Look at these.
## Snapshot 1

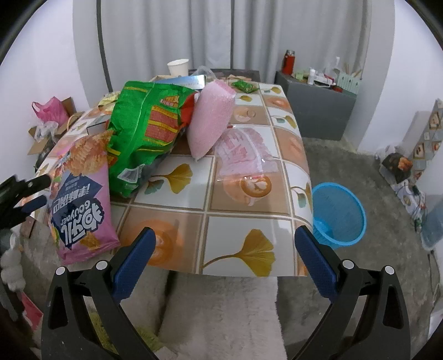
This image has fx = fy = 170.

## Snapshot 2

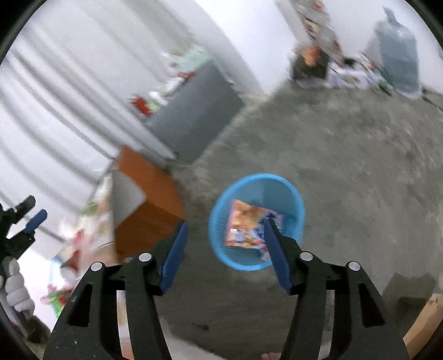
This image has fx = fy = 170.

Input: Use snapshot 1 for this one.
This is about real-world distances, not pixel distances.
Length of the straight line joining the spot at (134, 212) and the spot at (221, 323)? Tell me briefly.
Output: Approximately 18.1 cm.
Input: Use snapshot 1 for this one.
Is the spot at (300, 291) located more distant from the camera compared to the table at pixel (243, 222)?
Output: yes
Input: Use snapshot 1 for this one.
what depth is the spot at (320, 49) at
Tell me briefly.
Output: About 86.2 cm.
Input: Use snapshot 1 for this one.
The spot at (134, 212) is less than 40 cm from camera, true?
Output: yes
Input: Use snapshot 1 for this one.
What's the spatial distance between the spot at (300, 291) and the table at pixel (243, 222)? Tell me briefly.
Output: Somewhere around 54.7 cm.
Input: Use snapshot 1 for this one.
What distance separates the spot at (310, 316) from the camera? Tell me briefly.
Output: I'd estimate 42.9 cm.
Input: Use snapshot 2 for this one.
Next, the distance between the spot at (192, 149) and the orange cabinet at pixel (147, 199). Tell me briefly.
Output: approx 49.8 cm
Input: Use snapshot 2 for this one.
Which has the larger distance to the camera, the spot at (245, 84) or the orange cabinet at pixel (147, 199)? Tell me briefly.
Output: The farther one is the spot at (245, 84).
